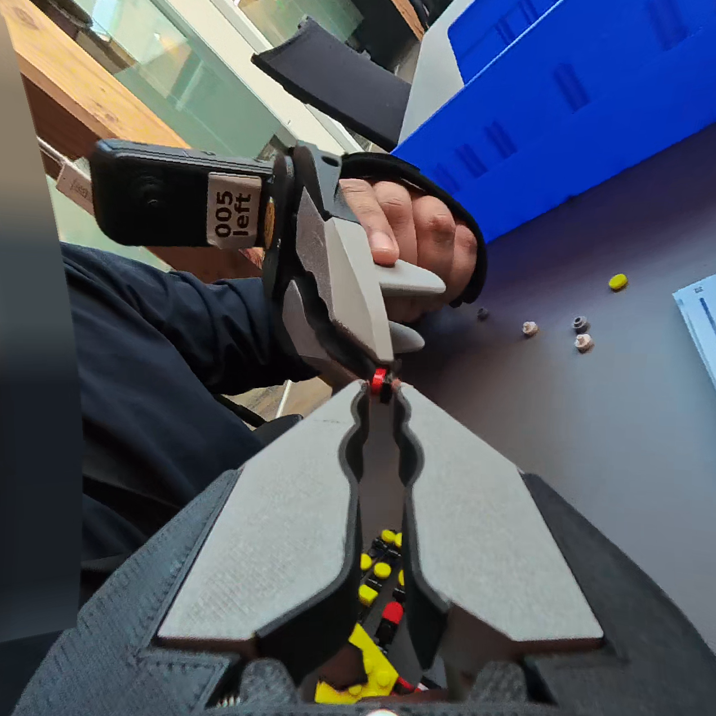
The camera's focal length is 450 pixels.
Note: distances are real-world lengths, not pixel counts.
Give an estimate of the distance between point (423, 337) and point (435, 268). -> 11.9 cm
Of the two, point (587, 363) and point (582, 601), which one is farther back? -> point (587, 363)
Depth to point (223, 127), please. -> 444.2 cm
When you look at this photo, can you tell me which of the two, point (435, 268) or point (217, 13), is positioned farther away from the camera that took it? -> point (217, 13)
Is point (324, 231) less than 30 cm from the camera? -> yes
